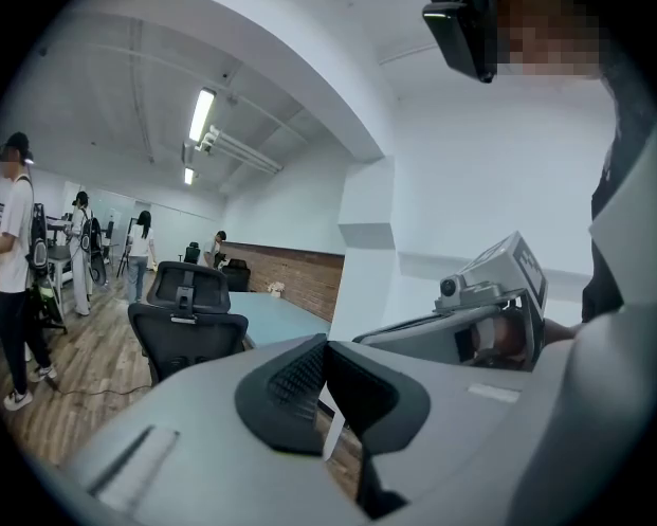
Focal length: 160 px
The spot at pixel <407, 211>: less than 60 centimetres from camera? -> No.
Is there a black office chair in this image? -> Yes.
